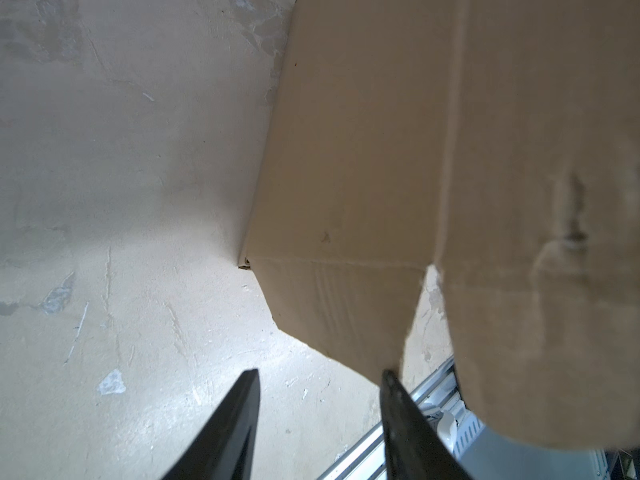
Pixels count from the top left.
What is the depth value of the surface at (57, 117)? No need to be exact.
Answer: The surface at (57, 117) sits about 0.19 meters away.
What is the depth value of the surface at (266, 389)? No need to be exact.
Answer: The surface at (266, 389) sits about 0.26 meters away.
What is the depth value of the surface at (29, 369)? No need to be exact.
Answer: The surface at (29, 369) sits about 0.18 meters away.
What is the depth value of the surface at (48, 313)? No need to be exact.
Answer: The surface at (48, 313) sits about 0.19 meters away.
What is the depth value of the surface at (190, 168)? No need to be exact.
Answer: The surface at (190, 168) sits about 0.24 meters away.
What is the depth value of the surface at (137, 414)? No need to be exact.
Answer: The surface at (137, 414) sits about 0.21 meters away.
